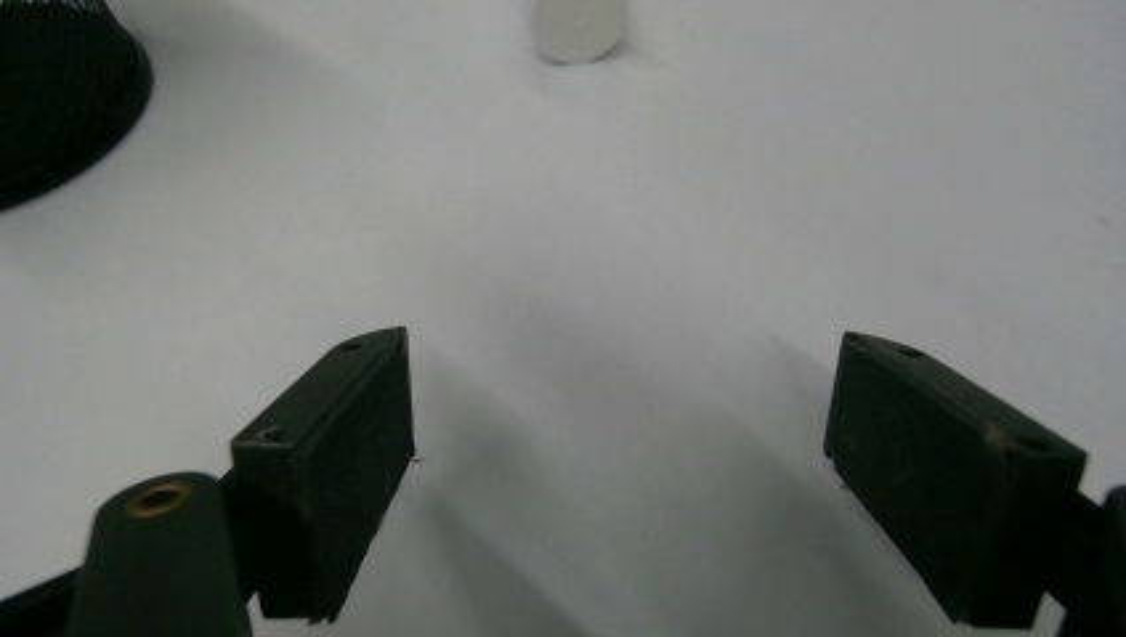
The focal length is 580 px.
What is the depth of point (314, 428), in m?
0.064
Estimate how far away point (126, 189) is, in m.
0.148
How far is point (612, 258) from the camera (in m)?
0.135
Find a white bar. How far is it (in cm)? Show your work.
Position in the image: (577, 30)
Opposite edges: (532, 31), (625, 31)
Size in pixels = 625 - 532 = 93 px
Real size ~ 2.6 cm
Distance from the camera = focal length * real size / size in pixels = 580 * 2.6 / 93 = 16.2 cm
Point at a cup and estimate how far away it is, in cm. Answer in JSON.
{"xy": [59, 110], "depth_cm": 14.5}
